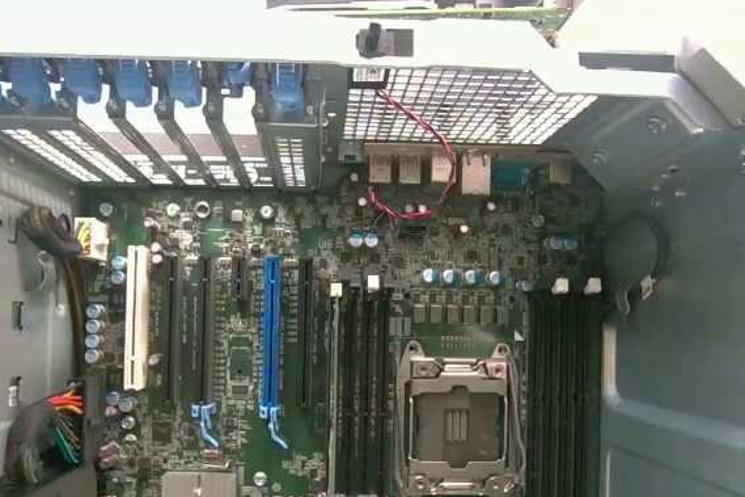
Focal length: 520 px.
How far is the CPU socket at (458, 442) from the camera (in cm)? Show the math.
Actual size ≈ 8.4 cm
Edges: (458, 358), (458, 495)
Apparent size = 495 - 358 = 137 px
Depth = focal length · actual size / apparent size = 520 · 8.4 / 137 = 31.9 cm
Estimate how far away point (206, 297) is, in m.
0.32
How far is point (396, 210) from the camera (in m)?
0.32
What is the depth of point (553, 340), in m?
0.32
